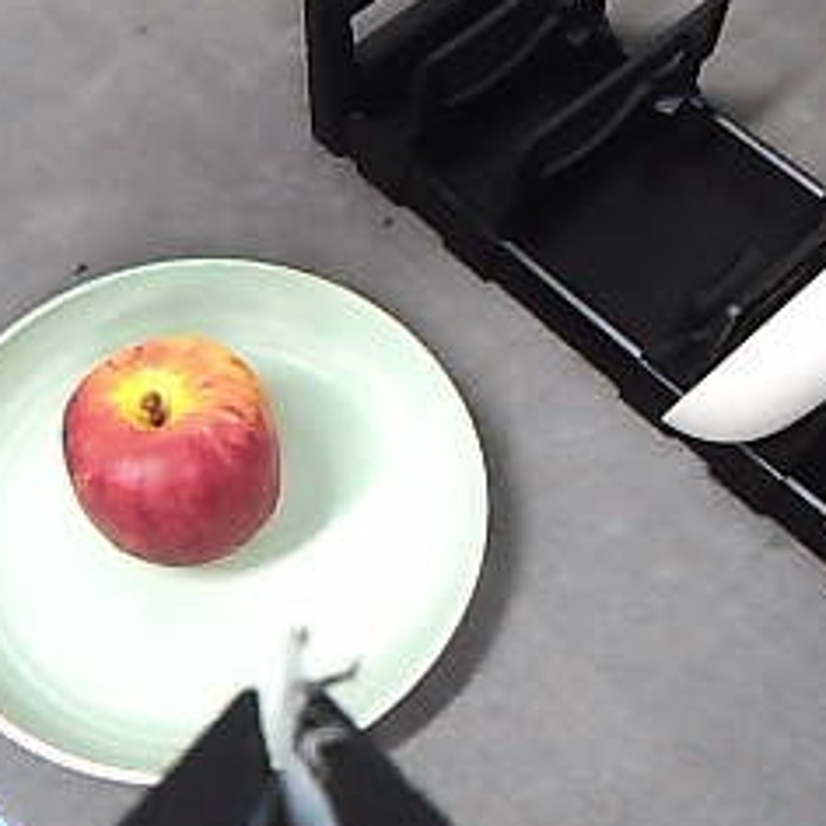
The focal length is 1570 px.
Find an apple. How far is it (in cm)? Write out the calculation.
Location: (169, 428)
Edge pixels: (171, 337), (171, 565)
Size in pixels = 565 - 337 = 228 px
True size ≈ 7.5 cm
Distance = focal length · true size / size in pixels = 1570 · 7.5 / 228 = 51.6 cm
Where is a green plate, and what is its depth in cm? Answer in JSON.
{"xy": [99, 656], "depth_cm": 52.8}
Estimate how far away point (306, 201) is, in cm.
62.9
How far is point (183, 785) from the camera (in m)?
0.108
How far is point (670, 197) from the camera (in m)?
0.607
